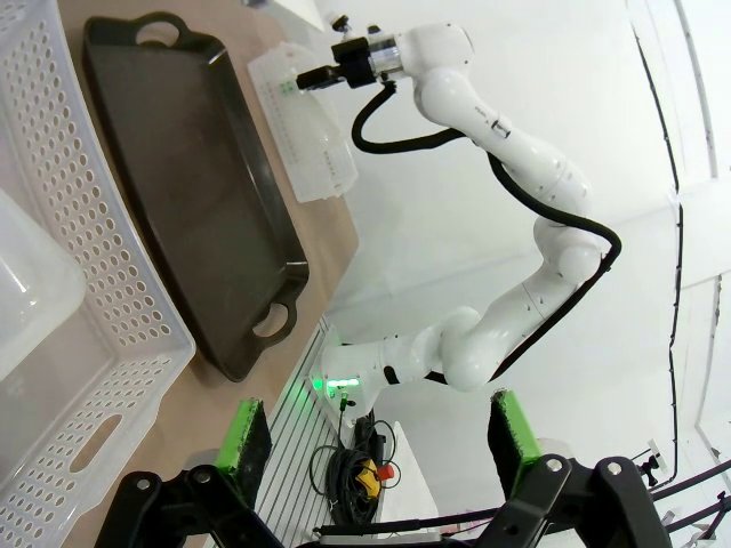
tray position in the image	(x=183, y=171)
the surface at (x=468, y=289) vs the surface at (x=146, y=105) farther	the surface at (x=468, y=289)
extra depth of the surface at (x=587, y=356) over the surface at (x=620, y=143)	0.4 metres
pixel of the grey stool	not in frame
